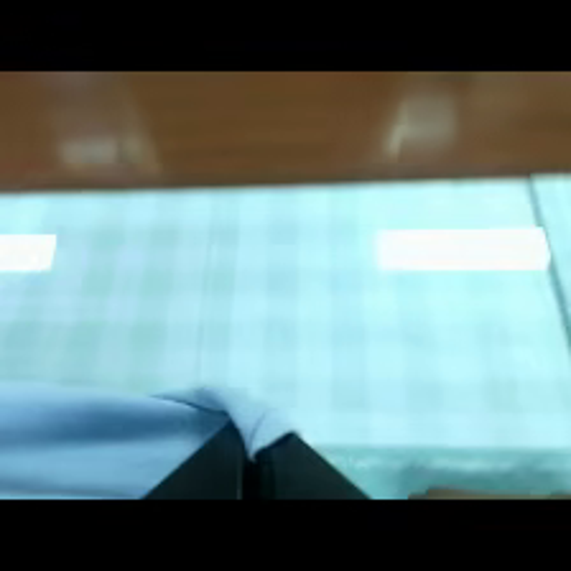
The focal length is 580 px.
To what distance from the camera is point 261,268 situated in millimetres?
734

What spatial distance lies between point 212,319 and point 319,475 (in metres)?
0.562

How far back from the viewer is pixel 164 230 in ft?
2.541

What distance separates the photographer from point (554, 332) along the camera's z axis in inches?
25.67

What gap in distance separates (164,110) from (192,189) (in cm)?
10.7

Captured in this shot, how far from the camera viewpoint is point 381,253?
725 mm

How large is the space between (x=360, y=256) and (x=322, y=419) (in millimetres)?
222

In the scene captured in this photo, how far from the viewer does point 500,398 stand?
620 mm

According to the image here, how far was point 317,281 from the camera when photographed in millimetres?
718

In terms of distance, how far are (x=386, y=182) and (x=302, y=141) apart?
12.4cm

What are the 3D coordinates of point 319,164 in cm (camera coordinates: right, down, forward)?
(9.7, -20.6, 78.6)

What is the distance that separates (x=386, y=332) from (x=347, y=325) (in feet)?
0.146

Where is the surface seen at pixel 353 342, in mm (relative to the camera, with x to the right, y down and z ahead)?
(120, 29, 669)

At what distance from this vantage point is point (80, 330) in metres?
0.709

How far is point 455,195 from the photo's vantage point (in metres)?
0.756

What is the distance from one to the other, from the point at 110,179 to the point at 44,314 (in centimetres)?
21.9

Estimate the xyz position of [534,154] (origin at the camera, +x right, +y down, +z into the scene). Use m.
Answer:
(0.368, -0.210, 0.754)

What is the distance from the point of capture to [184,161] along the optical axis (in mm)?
802
